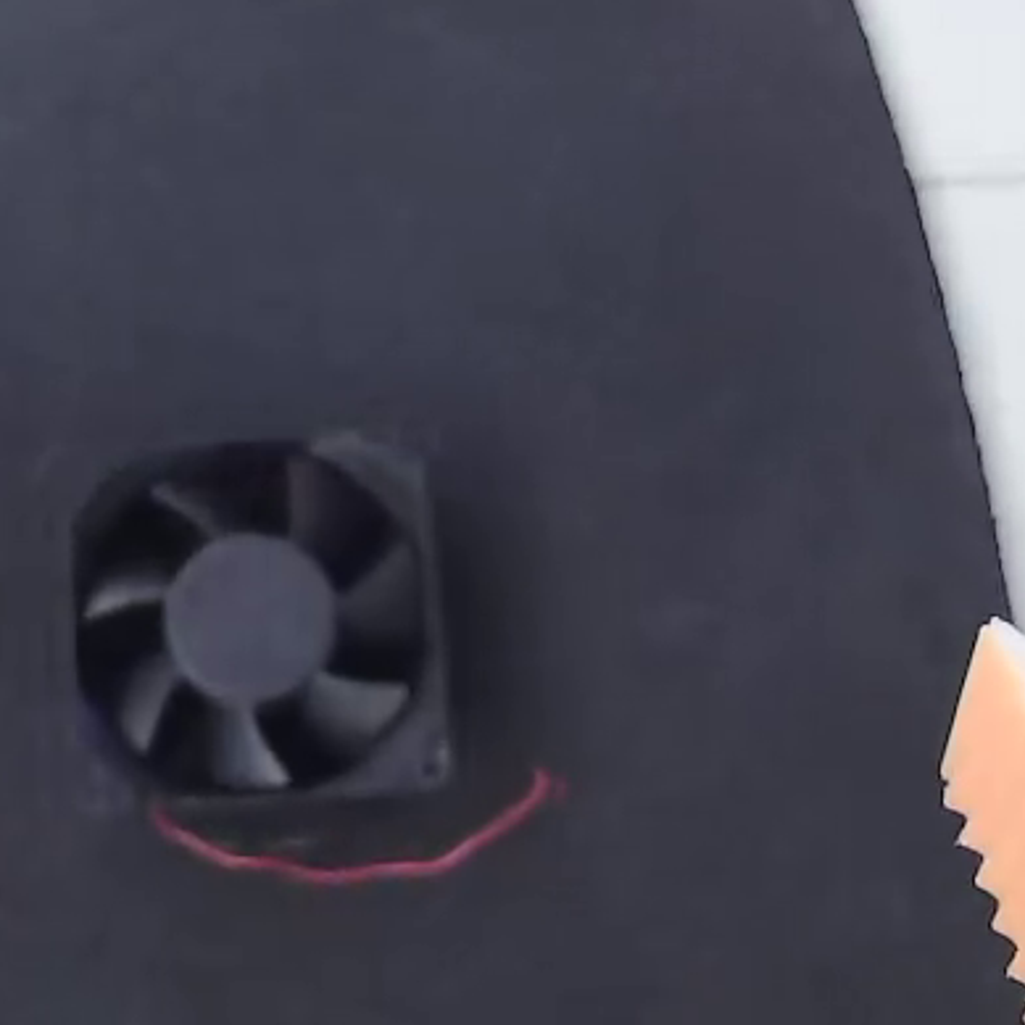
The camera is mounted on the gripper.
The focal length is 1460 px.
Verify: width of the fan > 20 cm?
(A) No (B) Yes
A
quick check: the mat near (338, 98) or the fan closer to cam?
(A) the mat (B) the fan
B
